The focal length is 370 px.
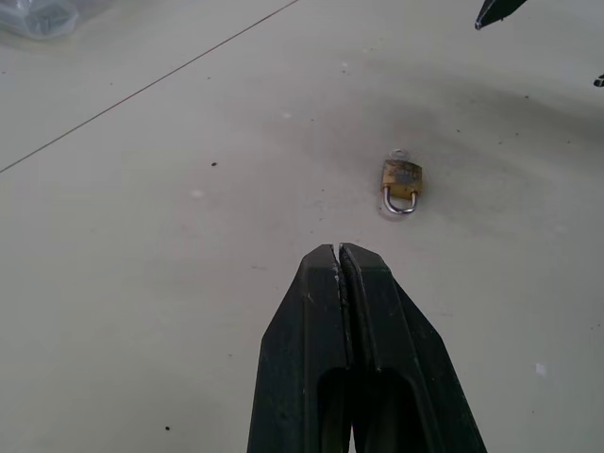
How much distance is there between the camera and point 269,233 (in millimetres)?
195

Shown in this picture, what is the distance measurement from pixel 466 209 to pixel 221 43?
0.24 m

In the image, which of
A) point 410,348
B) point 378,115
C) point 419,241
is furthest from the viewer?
point 378,115

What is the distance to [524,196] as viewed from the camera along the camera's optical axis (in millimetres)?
228

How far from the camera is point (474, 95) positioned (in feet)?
0.96

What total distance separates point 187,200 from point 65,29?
0.696 ft

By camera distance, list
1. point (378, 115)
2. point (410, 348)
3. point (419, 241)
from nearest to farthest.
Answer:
point (410, 348)
point (419, 241)
point (378, 115)

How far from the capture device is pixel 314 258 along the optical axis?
0.08 metres

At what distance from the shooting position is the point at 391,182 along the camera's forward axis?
8.50 inches

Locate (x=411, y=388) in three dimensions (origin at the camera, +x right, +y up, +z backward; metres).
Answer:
(0.017, -0.025, -0.057)

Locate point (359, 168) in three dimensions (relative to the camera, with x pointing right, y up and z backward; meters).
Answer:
(0.035, 0.037, -0.232)

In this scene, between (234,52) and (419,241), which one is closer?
(419,241)

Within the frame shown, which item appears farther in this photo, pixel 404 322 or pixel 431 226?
pixel 431 226

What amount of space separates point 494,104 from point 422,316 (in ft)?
0.92

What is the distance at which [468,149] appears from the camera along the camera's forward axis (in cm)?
25.2

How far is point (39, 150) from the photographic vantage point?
0.718 ft

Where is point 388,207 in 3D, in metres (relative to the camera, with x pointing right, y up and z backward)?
(0.048, 0.012, -0.211)

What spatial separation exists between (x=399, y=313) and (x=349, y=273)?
1.4 centimetres

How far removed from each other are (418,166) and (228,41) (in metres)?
0.20

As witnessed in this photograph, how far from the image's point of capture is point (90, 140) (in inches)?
8.96

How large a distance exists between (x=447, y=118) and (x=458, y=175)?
6.1cm

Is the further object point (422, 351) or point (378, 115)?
point (378, 115)

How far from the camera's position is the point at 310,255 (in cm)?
8.3
